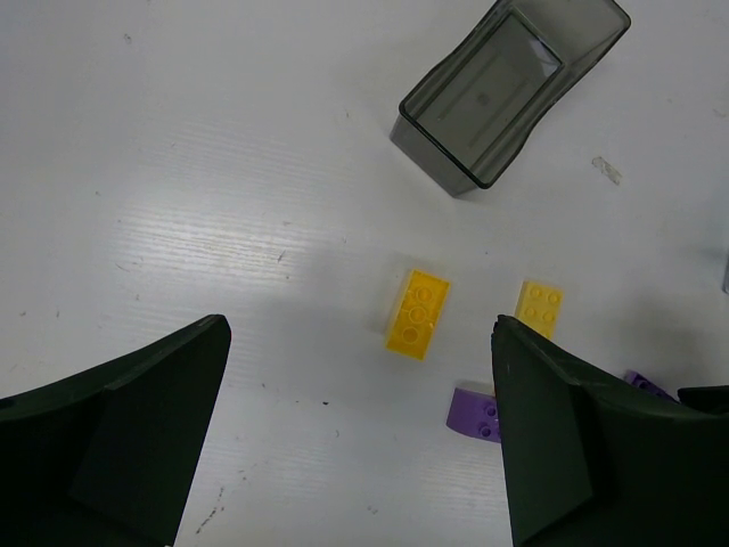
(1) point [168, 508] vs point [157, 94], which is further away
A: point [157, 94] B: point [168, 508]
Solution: A
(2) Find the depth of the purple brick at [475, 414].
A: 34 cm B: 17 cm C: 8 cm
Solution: A
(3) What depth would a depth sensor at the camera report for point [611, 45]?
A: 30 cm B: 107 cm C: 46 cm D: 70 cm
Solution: A
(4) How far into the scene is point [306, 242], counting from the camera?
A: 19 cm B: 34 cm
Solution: B
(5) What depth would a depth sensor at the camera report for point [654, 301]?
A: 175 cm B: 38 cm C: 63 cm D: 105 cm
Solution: B
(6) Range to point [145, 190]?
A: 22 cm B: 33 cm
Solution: B
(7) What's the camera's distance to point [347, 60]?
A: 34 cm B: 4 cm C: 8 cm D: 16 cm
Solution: A
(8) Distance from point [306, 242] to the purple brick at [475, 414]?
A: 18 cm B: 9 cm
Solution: A
